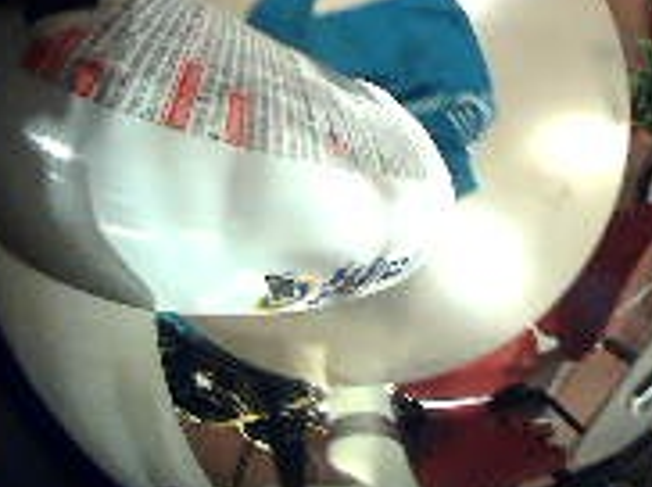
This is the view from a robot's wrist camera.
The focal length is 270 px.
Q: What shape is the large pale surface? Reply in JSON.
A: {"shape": "round"}
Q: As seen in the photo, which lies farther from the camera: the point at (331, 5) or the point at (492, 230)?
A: the point at (492, 230)
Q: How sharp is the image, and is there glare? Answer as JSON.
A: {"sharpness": "blurry", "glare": true}
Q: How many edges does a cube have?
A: Twelve edges
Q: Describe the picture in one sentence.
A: A white container with small printed text and red patches is seen close up above a round, pale, shiny surface with a blue item on it, and reddish flooring shows below.
